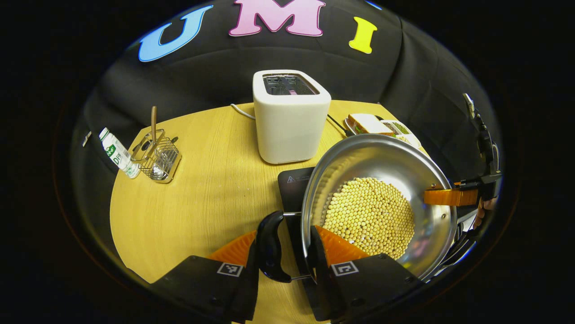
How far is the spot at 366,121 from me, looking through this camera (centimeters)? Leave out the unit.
33.6
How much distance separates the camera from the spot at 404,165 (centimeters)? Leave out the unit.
20.4
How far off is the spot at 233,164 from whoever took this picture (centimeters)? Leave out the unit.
29.7
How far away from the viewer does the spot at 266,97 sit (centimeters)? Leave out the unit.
17.3
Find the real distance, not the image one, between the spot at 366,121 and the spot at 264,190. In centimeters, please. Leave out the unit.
32.3
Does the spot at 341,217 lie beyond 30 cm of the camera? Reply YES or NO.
NO
